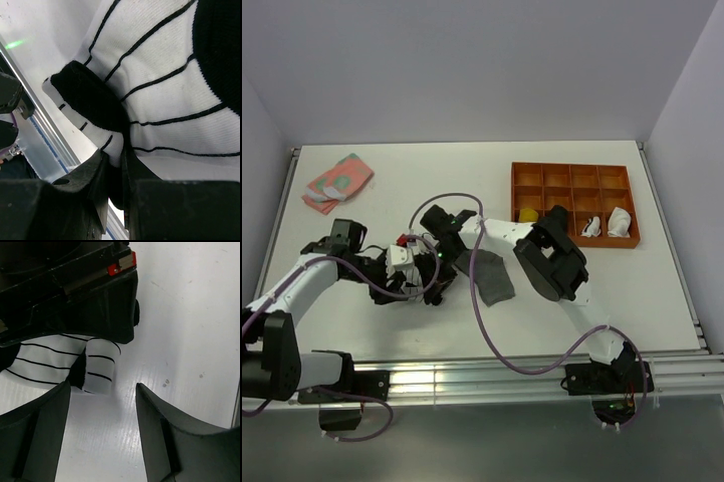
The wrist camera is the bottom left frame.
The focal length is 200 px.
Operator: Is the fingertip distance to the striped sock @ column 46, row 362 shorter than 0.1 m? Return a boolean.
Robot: true
